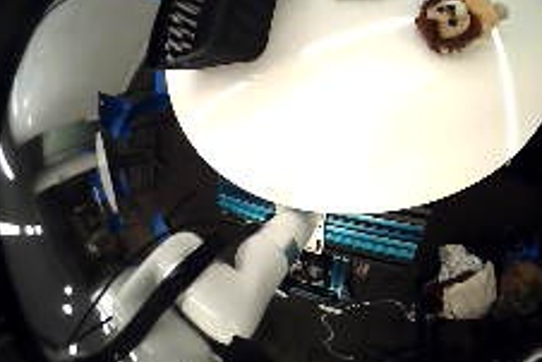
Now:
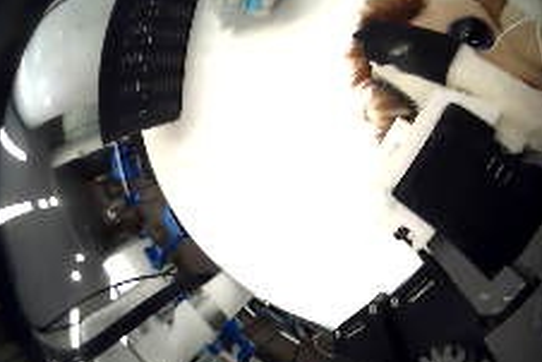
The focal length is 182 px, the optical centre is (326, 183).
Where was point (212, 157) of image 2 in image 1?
[306, 75]
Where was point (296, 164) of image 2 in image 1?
[389, 62]
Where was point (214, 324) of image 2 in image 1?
[290, 254]
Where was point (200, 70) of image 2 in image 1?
[295, 20]
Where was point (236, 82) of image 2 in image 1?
[339, 24]
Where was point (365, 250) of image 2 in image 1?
[435, 104]
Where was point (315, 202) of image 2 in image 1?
[402, 82]
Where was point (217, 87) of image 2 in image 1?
[318, 28]
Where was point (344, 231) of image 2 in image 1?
[421, 95]
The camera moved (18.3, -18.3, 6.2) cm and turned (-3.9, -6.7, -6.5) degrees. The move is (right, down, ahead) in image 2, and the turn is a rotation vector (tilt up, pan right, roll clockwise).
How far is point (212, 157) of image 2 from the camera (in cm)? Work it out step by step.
Same point in image 1: (306, 75)
Lens distortion: too large to triangulate
Estimated depth ≈ 23.0 cm
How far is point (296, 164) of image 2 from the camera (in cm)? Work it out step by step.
Same point in image 1: (389, 62)
Lens distortion: too large to triangulate
Estimated depth ≈ 16.5 cm
